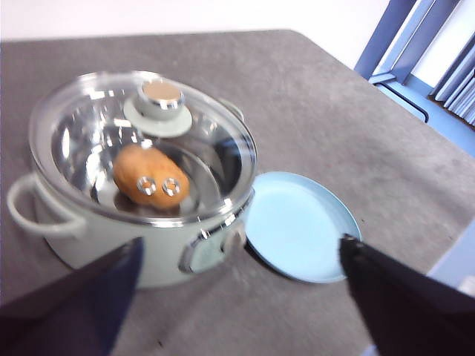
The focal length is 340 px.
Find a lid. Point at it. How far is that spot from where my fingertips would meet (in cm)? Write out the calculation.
Where the fingertips would meet: pixel (242, 246), depth ≈ 13.3 cm
Lid: pixel (101, 113), depth ≈ 41.7 cm
Ahead = object depth − fingertip depth = 41.7 − 13.3 = 28.4 cm
Right of the fingertips ≈ -17.4 cm
Down from the fingertips ≈ -10.7 cm
Straight-line distance = √(ahead² + right² + down²) = √(28.4² + (-17.4)² + (-10.7)²) = 35.0 cm
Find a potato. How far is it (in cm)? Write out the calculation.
Position in the image: (136, 162)
Edge pixels: (118, 153), (179, 202)
Apparent size = √((179 − 118)² + (202 − 153)²) = 78 px
True size ≈ 9.3 cm
Depth = focal length × true size ÷ apparent size = 340 × 9.3 ÷ 78 = 40.5 cm
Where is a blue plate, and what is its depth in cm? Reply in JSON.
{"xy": [297, 222], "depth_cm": 53.4}
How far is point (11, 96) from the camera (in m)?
0.553
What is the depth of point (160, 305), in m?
0.393
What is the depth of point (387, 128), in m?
0.852
